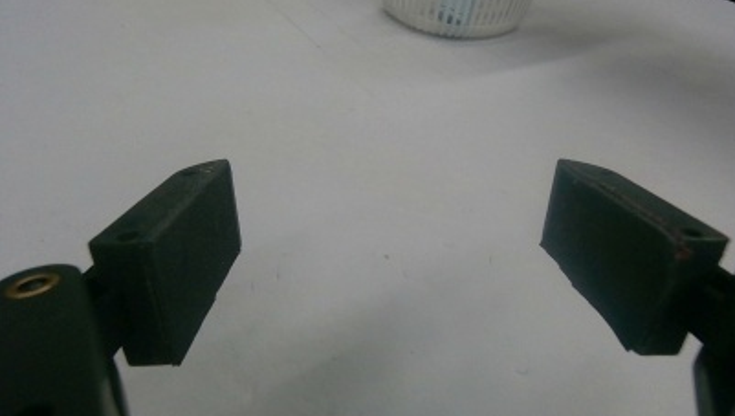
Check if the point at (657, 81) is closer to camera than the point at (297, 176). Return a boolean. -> False
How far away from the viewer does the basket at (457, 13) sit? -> The depth is 29.3 cm.
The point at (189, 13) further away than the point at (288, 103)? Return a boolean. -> True
